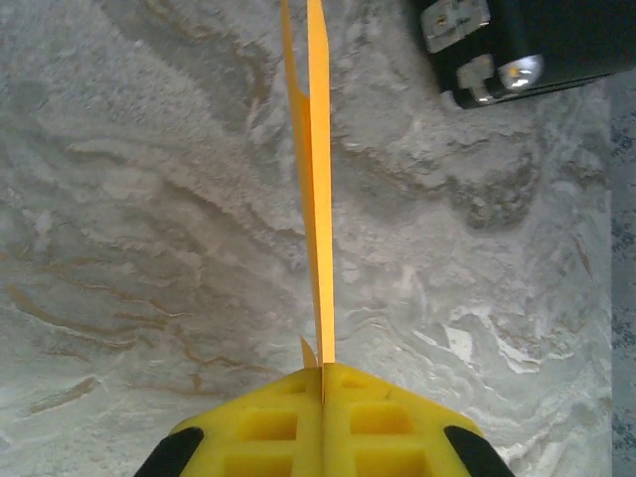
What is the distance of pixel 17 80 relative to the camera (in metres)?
0.153

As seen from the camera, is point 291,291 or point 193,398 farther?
point 291,291

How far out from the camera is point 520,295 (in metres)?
0.315

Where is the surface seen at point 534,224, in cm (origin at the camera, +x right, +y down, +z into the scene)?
(18.3, -1.3, 32.8)

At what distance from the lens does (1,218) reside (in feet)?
0.490

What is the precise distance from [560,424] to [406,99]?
0.312 meters

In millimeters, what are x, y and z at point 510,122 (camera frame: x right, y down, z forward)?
(157, -95, 316)

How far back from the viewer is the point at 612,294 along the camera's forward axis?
39.6 centimetres

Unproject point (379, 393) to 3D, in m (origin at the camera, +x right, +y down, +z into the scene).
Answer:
(0.012, 0.030, 0.076)

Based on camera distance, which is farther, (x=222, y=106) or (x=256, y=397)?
(x=222, y=106)

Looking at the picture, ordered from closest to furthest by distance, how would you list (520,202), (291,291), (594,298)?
(291,291) → (520,202) → (594,298)

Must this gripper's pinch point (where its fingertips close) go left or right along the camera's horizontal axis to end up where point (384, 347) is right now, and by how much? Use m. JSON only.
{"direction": "right", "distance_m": 0.039}

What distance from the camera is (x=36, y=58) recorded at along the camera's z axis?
0.514 ft

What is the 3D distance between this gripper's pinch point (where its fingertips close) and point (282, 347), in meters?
0.119

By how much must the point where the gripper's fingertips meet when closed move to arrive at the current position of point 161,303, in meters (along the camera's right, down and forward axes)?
(-0.074, -0.006, 0.085)

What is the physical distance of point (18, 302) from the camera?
0.497ft

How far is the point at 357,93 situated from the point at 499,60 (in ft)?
0.271

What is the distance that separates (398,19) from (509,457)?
0.336 meters

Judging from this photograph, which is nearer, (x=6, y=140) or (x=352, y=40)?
(x=6, y=140)

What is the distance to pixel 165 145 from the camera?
181 mm

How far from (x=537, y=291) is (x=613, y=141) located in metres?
0.211

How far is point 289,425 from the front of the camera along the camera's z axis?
0.072 m

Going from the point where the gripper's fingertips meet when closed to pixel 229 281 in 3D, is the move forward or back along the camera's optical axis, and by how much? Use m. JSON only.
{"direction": "forward", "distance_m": 0.101}

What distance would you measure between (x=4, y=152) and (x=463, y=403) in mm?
302

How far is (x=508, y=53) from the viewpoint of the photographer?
0.705 feet

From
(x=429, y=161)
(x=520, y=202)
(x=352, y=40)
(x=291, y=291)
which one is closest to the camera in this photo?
(x=291, y=291)

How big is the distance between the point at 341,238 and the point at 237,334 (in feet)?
0.264
